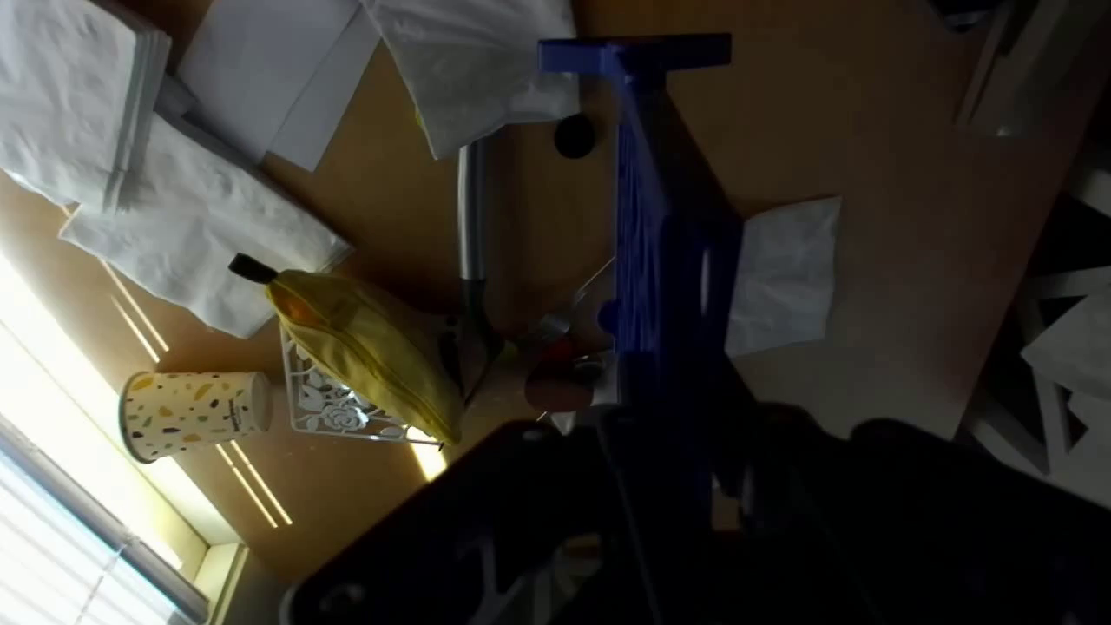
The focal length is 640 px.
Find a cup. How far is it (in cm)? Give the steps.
Pixel: (187, 411)
Endpoints: (194, 373), (194, 447)
Apparent size = 447 - 373 = 74 px
Physical size ~ 7.0 cm
Distance = focal length * physical size / apparent size = 640 * 7.0 / 74 = 60.5 cm
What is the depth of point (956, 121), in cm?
48.9
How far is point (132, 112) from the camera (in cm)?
44.5
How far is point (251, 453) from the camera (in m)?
0.739
